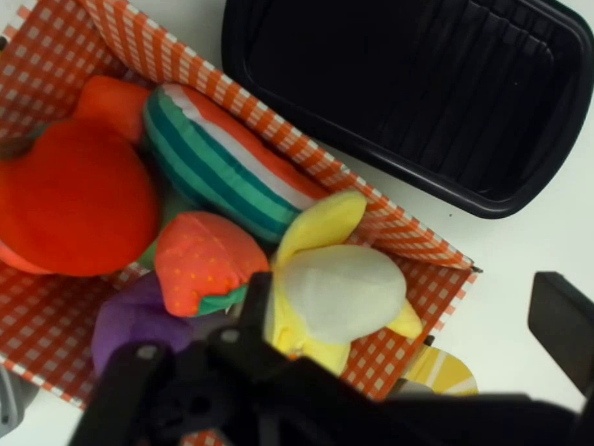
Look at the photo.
1. camera to the banana plush located at <345, 291> distance pls
Reply in plain English.
In this image, the depth of the banana plush located at <345, 291> is roughly 219 millimeters.
2. Which is nearer to the camera, would you say: pixel <319, 89> or pixel <76, 18>? Reply in plain English.
Checking pixel <319, 89> against pixel <76, 18>, the one with less depth is pixel <76, 18>.
3. Measure how far the banana plush located at <345, 291> and pixel <258, 207> are from each other. Reply in plain English.
The straight-line distance between the banana plush located at <345, 291> and pixel <258, 207> is 65 millimeters.
4. checking depth order, pixel <503, 28> or pixel <129, 238> nearer the camera? Reply in plain English.
Of pixel <503, 28> and pixel <129, 238>, nearest the camera position is pixel <129, 238>.
5. So is pixel <258, 207> further from the camera than 600 millimeters, would you say?
no
6. What's the range from the camera to pixel <485, 431>? Reply in plain English.
Seen from the camera, pixel <485, 431> lies at a depth of 86 millimeters.
7. Pixel <485, 431> and pixel <319, 89>: distance? Reply in plain English.
As the crow flies, pixel <485, 431> to pixel <319, 89> is 284 millimeters.
8. distance from camera to pixel <181, 45>? Reply in plain English.
The distance from the camera to pixel <181, 45> is 231 millimeters.
